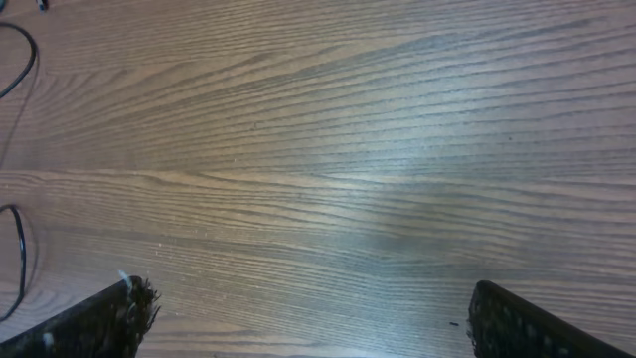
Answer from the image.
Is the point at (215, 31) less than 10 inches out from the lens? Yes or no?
no
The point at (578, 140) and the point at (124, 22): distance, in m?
Close to 0.475 meters.
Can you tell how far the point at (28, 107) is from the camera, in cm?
That's 43.2 centimeters.
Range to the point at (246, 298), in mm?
It's 340 millimeters away.
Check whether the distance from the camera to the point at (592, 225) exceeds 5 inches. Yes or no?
yes
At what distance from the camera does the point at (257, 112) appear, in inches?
Looks like 12.9 inches.
